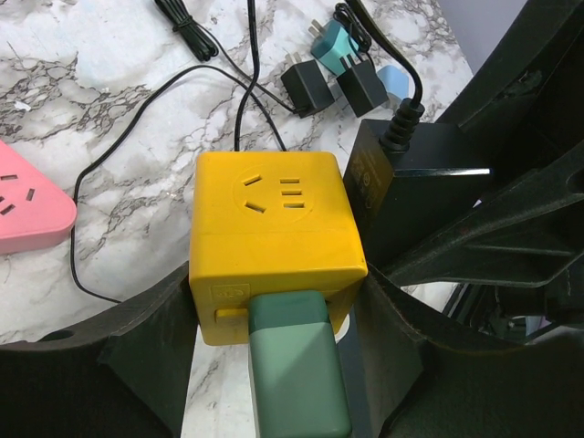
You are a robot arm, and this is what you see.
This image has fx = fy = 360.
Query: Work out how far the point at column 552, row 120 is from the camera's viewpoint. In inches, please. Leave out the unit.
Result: 5.9
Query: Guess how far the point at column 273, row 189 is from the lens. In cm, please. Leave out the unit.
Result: 13.4
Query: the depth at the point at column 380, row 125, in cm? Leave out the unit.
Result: 13.0
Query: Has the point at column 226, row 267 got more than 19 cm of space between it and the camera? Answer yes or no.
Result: no
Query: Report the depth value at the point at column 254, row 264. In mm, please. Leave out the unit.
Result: 112
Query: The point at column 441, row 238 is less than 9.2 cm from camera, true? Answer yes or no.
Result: no
